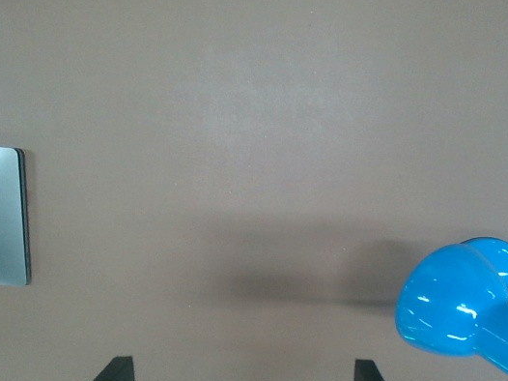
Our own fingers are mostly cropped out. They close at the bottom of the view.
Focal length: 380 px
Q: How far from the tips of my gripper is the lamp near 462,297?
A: Estimated at 23.9 cm.
